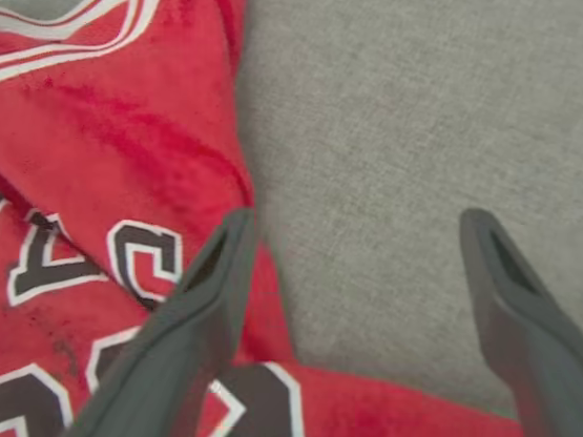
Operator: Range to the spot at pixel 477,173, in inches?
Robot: 6.8 in
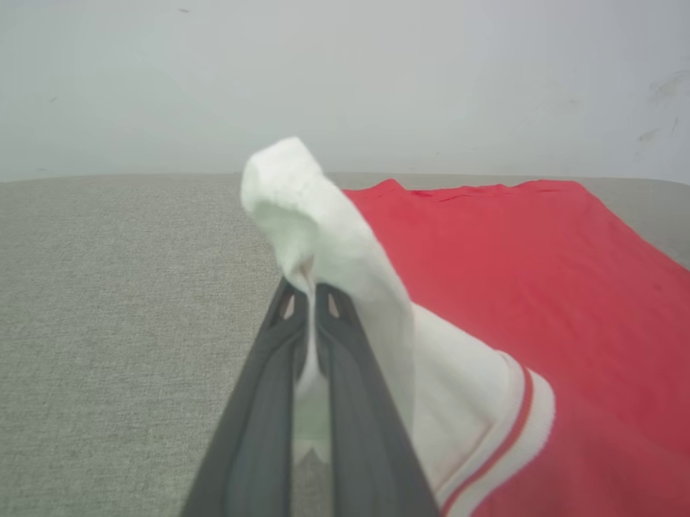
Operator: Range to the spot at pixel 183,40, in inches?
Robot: 17.8 in
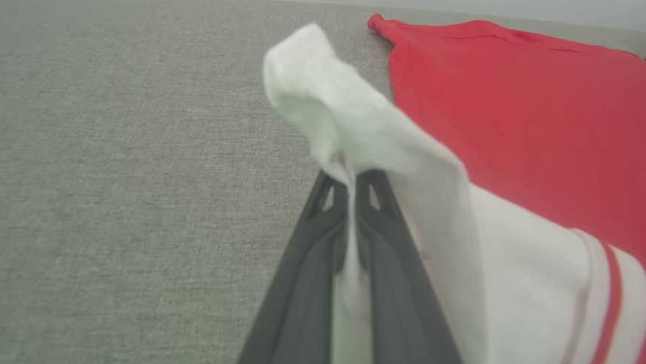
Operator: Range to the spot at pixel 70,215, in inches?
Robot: 6.4 in
